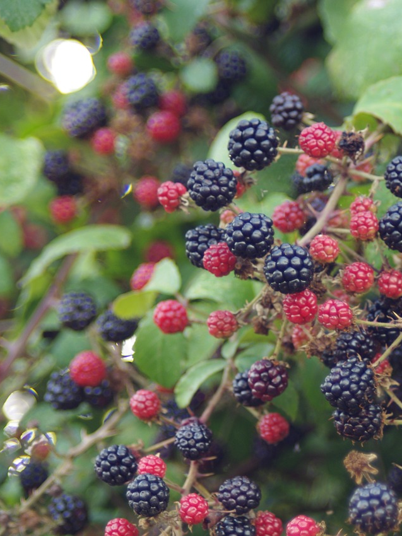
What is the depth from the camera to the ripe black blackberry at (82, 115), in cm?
84.8
